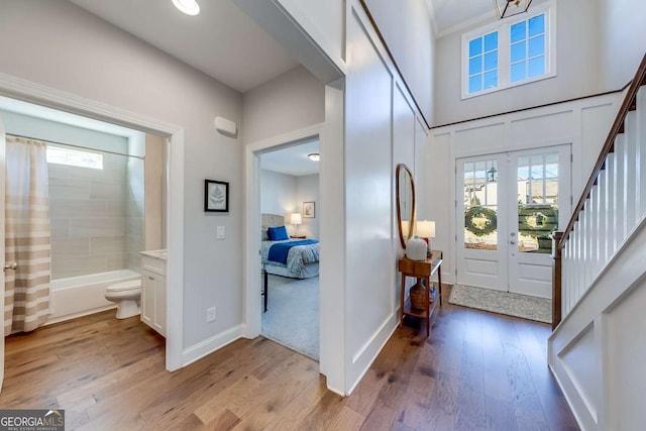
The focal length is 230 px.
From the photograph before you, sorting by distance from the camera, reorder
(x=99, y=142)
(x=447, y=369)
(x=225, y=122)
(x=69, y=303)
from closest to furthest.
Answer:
1. (x=447, y=369)
2. (x=225, y=122)
3. (x=69, y=303)
4. (x=99, y=142)

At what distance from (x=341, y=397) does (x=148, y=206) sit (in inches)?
124

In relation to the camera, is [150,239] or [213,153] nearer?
[213,153]

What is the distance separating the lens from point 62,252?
10.1ft

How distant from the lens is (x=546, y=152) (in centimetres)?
341

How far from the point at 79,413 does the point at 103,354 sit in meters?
0.74

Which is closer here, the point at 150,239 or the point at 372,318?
the point at 372,318

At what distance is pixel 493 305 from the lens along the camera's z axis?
3098mm

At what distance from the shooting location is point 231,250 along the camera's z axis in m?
2.30

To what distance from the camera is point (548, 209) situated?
3381 mm

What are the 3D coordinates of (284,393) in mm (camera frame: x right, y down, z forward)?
(-269, 1231, 1606)

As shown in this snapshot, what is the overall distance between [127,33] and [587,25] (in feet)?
18.9

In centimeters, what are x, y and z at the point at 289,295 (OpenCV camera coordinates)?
(-53, 124, 362)

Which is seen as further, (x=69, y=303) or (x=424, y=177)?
(x=424, y=177)

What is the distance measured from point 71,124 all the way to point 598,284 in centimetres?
566

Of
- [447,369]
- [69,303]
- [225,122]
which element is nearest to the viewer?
[447,369]

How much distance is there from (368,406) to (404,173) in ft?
7.50

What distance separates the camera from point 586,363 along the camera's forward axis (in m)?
1.32

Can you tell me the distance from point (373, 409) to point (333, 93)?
2.08 meters

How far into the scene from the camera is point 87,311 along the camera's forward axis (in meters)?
2.83

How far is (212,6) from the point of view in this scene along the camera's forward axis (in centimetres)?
146

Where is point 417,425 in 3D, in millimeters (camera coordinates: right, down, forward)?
(551, 1226, 1354)

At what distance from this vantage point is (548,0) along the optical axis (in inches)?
143
